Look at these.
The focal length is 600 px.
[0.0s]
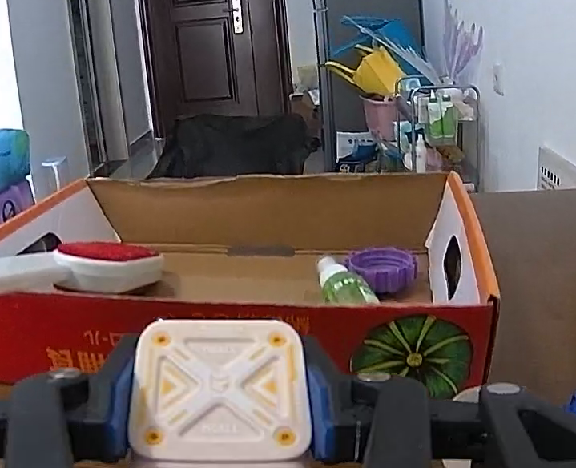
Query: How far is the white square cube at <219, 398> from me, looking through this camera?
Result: It's about 11 centimetres away.
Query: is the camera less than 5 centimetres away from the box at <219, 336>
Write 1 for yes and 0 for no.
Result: 0
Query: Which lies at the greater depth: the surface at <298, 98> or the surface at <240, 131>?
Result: The surface at <298, 98>, by depth.
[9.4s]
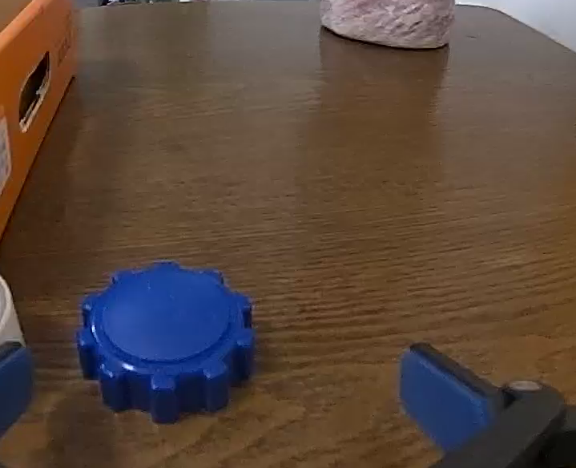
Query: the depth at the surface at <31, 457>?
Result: Looks like 15 centimetres.
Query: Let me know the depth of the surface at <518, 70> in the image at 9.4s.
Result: Depth: 43 centimetres.
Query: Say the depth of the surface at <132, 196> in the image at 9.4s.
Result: 25 centimetres from the camera.
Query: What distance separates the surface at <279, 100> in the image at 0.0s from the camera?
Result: Depth: 475 centimetres.
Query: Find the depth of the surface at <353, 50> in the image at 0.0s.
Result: That's 276 centimetres.
